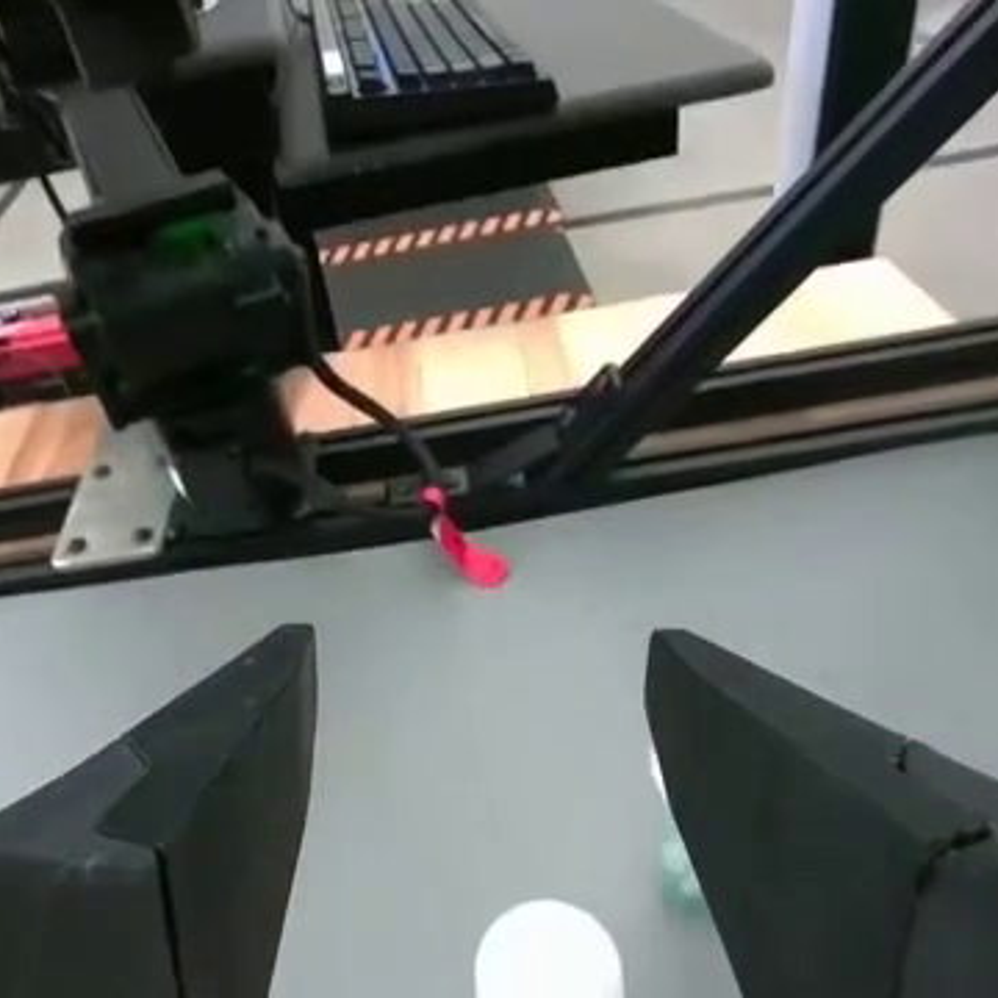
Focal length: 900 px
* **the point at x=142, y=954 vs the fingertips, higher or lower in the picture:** Lower.
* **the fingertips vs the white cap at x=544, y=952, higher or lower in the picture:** Higher.
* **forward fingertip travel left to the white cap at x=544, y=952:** 5.0 centimeters.
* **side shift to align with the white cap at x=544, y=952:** Right: 2.0 centimeters.
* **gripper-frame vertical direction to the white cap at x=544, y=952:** Down.
